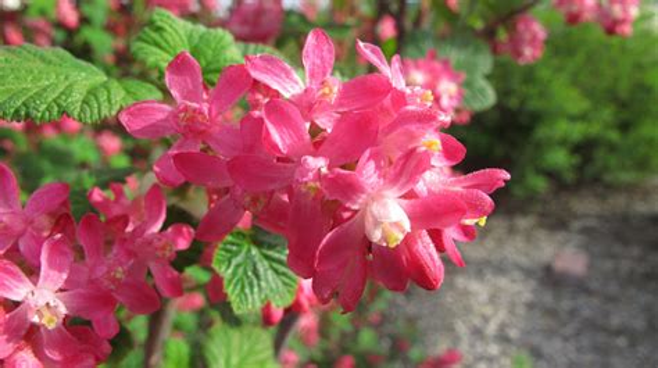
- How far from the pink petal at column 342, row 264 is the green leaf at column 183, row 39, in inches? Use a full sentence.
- The distance separating the green leaf at column 183, row 39 and the pink petal at column 342, row 264 is roughly 2.9 inches.
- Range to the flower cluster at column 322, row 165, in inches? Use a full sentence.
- Seen from the camera, the flower cluster at column 322, row 165 lies at a depth of 7.1 inches.
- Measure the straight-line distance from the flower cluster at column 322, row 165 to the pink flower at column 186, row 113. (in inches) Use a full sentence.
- Measured in 3D, the distance from the flower cluster at column 322, row 165 to the pink flower at column 186, row 113 is 1.3 inches.
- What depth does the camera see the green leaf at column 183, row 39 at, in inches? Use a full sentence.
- The camera sees the green leaf at column 183, row 39 at a depth of 9.3 inches.
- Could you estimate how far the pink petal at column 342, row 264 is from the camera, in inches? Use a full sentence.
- The estimated depth of the pink petal at column 342, row 264 from the camera is 7.2 inches.
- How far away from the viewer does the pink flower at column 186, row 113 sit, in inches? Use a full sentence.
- The range from the camera to the pink flower at column 186, row 113 is 7.9 inches.
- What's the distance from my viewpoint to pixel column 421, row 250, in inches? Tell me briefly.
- The depth of pixel column 421, row 250 is 7.2 inches.
